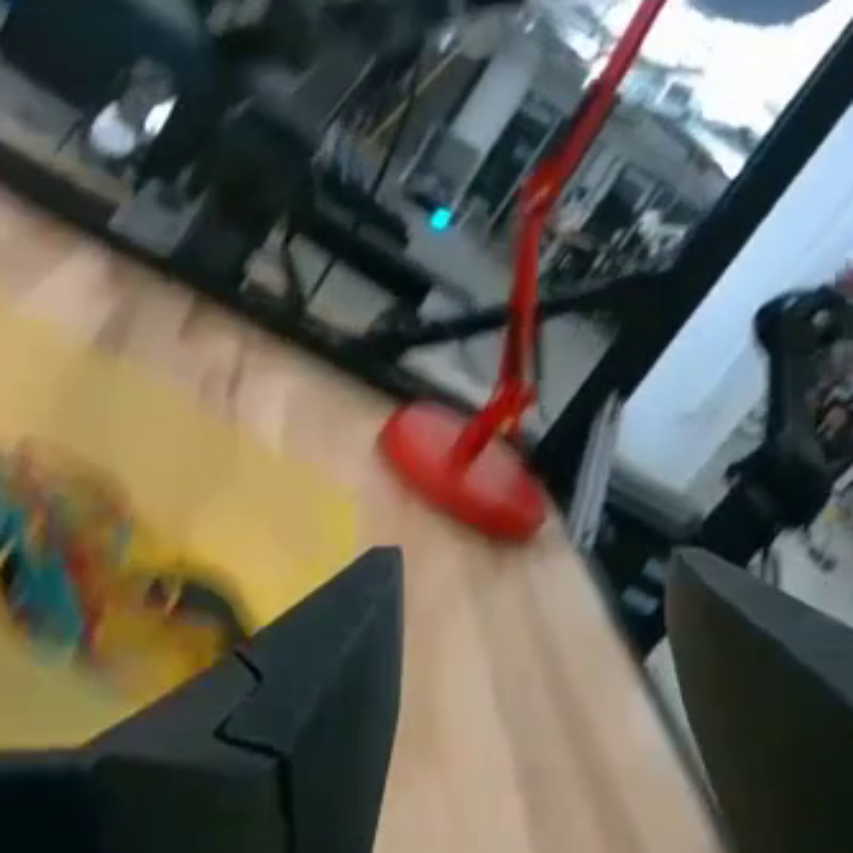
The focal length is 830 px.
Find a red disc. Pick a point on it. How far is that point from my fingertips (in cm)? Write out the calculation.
Where the fingertips would meet: pixel (540, 584), depth ≈ 11.0 cm
Red disc: pixel (489, 494), depth ≈ 61.3 cm
Forward = object depth - fingertip depth = 61.3 - 11.0 = 50.3 cm
Right of the fingertips ≈ 0.9 cm
Down from the fingertips ≈ 2.1 cm
Total distance = √(forward² + right² + down²) = √(50.3² + 0.9² + 2.1²) = 50.4 cm
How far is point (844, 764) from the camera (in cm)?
6.6
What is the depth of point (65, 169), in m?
0.65
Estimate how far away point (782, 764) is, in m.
0.07
